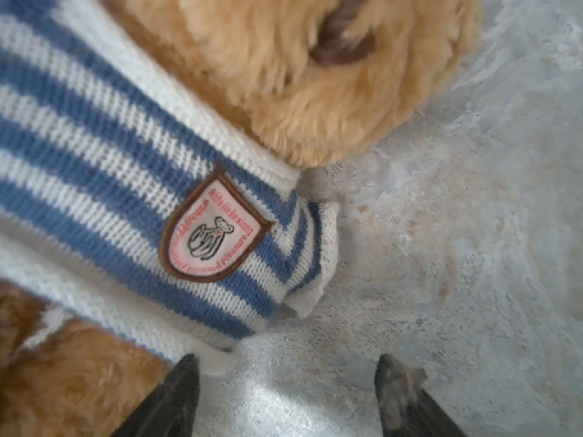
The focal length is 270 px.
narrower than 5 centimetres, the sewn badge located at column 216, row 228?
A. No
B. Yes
B.
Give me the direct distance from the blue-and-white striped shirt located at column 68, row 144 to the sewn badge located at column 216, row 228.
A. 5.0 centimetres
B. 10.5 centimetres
A.
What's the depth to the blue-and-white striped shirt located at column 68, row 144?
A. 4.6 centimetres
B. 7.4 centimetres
B.
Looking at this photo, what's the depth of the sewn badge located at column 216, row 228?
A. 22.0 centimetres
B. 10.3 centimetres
B.
